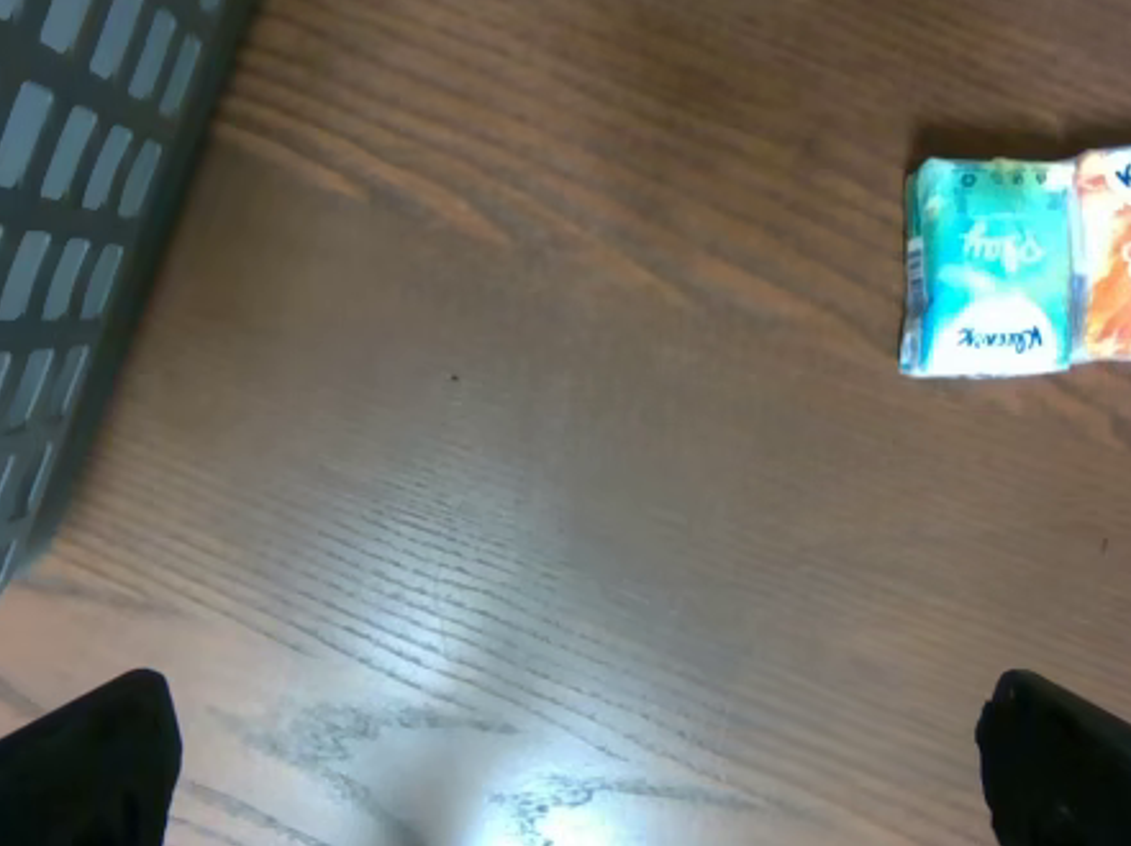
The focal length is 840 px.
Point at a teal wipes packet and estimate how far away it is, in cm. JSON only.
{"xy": [993, 285], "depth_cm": 28.3}
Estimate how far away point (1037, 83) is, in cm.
30.8
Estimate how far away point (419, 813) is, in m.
0.342
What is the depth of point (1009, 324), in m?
0.284
